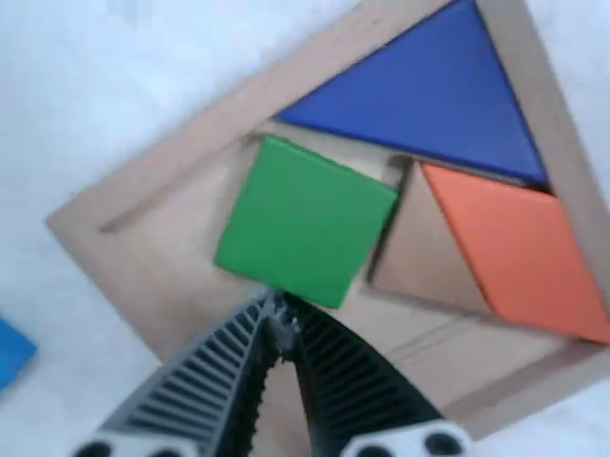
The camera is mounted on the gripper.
Measure the square wooden tray at (144, 182) to the blue triangle at (429, 94), straight line. A rough figure will do.
Answer:
Looks like 7 cm.
How far is the green square at (305, 220) located from the orange parallelogram at (519, 252)? A rough figure will do.
Answer:
~5 cm
Estimate the green square's real width, not how big it looks in the image. A rough figure will do.
Answer:
About 4 cm across.
